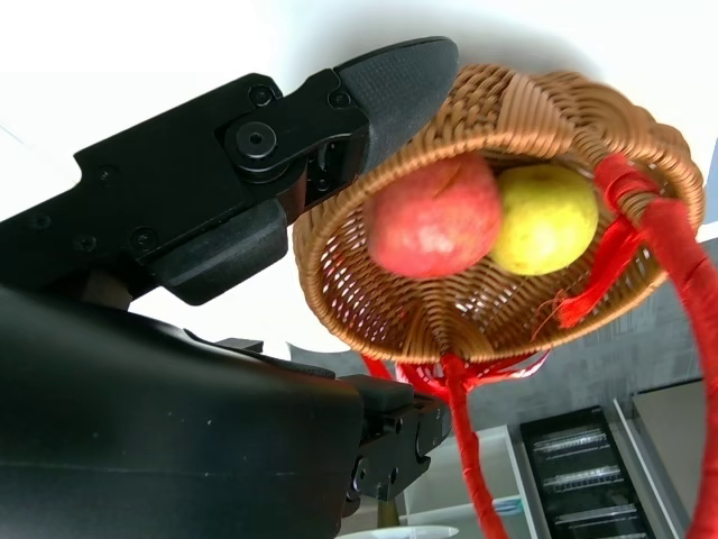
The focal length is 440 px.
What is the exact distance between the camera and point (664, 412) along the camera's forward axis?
170.3 centimetres

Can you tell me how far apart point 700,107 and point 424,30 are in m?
0.179

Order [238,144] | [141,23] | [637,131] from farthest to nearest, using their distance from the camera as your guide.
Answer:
[141,23]
[637,131]
[238,144]

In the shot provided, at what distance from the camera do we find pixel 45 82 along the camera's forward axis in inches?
8.42

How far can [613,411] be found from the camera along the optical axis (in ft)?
6.003

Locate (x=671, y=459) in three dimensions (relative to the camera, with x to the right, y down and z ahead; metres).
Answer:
(1.142, 0.693, 1.614)

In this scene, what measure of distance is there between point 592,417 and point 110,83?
2125 mm

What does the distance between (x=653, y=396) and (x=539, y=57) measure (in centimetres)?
195.7

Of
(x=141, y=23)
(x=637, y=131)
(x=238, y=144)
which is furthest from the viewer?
(x=141, y=23)

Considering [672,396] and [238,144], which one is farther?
[672,396]

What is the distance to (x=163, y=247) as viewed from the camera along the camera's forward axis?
0.233ft

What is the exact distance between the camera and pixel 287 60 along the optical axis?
0.216 meters

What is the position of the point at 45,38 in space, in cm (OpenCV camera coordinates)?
(-14.4, -10.6, 19.9)

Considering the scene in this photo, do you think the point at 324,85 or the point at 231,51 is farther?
the point at 231,51

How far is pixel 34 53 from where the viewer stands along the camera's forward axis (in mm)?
203

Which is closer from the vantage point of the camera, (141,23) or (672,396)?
(141,23)

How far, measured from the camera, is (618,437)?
1.764m

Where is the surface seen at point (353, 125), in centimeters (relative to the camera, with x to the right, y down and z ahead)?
(-0.2, -2.9, 8.8)

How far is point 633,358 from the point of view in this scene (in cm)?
158.8

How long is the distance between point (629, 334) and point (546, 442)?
2.305 ft

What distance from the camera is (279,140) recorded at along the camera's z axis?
0.081 m

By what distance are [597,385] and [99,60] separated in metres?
1.954

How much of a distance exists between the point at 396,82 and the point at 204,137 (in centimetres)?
4.4
